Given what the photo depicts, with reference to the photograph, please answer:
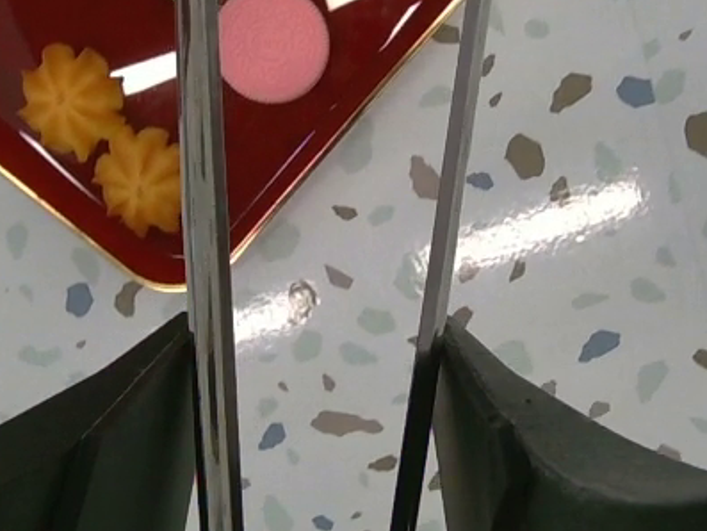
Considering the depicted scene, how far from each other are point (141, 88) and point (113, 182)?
39 millimetres

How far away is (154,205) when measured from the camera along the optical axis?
0.896ft

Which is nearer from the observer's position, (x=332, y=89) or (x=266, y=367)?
(x=332, y=89)

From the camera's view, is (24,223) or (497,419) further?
(24,223)

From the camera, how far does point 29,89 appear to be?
26.4 cm

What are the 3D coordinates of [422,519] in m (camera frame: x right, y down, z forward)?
(0.032, 0.116, 0.327)

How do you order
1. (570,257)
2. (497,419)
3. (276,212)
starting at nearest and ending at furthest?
(497,419) < (276,212) < (570,257)

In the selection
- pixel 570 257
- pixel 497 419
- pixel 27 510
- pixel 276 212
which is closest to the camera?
pixel 27 510

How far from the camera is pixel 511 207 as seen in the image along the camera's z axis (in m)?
0.283

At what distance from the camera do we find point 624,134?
10.73 inches

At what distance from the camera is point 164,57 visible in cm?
26.7

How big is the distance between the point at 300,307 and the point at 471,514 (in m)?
0.203

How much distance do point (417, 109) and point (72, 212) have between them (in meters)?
0.142

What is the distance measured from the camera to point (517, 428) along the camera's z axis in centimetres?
8.7

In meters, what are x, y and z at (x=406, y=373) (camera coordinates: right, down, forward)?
(0.023, 0.046, 0.306)

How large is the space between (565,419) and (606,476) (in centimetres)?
2.2

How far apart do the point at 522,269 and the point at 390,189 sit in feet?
0.212

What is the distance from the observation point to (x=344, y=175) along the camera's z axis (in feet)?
0.921

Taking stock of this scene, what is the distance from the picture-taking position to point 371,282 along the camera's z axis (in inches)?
11.57

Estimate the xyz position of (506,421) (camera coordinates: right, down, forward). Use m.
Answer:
(0.019, 0.020, 0.089)

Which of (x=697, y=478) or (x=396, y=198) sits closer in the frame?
(x=697, y=478)

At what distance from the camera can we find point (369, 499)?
1.066 ft
